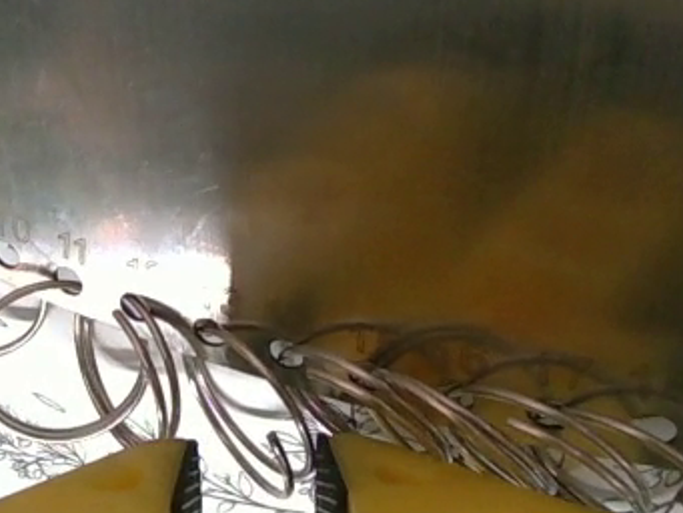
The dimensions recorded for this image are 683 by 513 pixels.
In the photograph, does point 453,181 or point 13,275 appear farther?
point 13,275

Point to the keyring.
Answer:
[387, 393]

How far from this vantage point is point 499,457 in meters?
0.10

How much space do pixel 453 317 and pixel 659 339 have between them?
20 mm

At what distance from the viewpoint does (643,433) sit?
8.9 centimetres

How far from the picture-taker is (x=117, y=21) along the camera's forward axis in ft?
0.26

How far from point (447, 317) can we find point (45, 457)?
79 millimetres

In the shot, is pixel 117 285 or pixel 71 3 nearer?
pixel 71 3

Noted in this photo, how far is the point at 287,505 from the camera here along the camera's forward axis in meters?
0.12

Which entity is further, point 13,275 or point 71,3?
point 13,275

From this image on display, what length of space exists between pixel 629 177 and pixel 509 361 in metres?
0.03

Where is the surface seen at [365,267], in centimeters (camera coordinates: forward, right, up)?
(8.8, 0.2, -0.1)

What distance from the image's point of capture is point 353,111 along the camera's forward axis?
0.08m

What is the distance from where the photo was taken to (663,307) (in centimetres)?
8.0

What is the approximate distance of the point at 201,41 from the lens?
7.7 centimetres

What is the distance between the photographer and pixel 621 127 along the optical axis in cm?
7.1

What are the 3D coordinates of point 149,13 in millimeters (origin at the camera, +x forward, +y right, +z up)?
(77, -20, 25)
